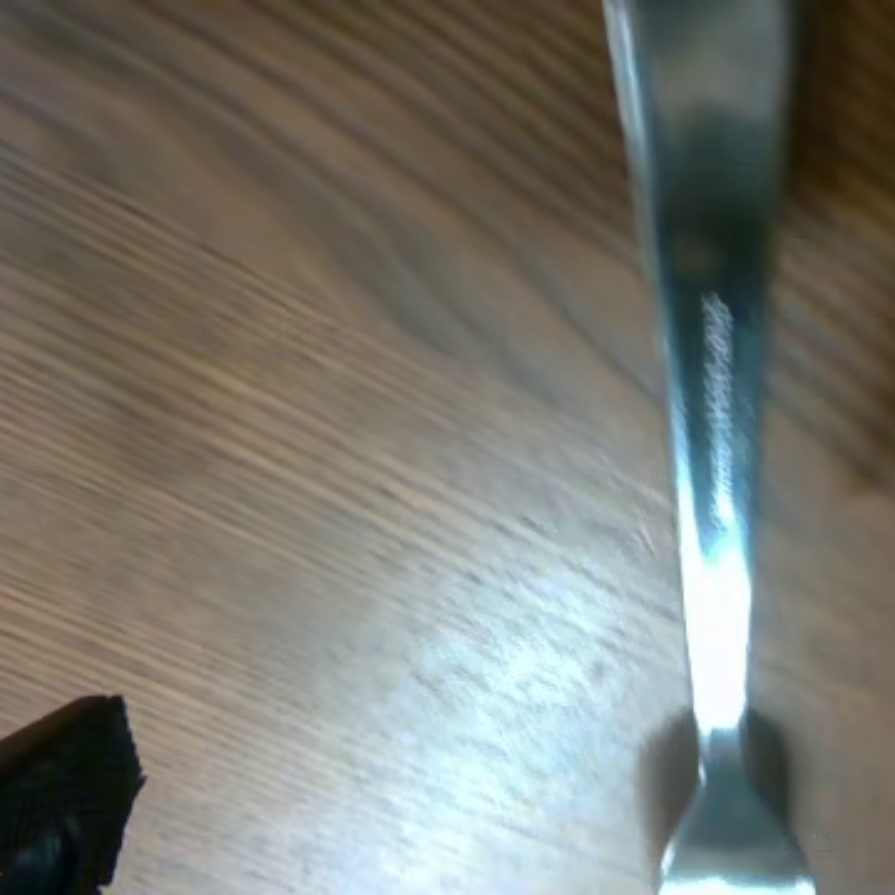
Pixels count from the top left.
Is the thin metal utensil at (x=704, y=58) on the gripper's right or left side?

Right

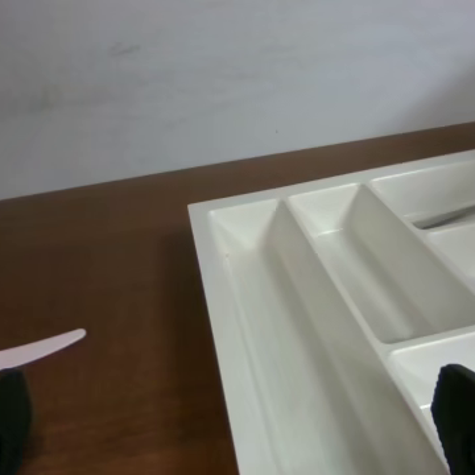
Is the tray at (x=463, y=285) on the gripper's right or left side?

Right

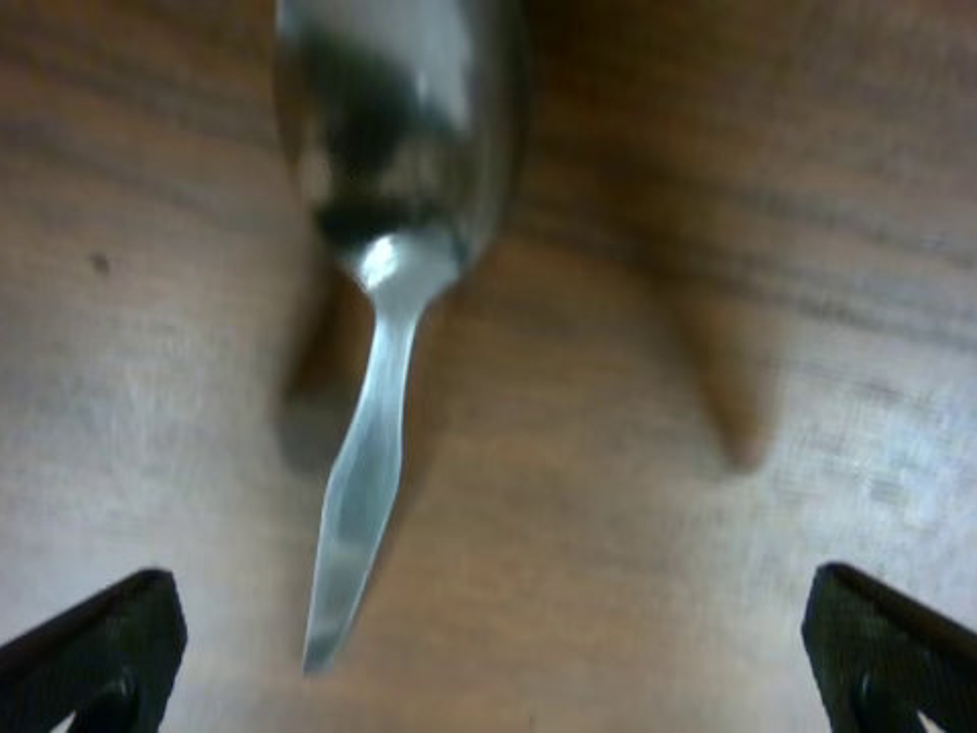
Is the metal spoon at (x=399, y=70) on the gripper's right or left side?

Left

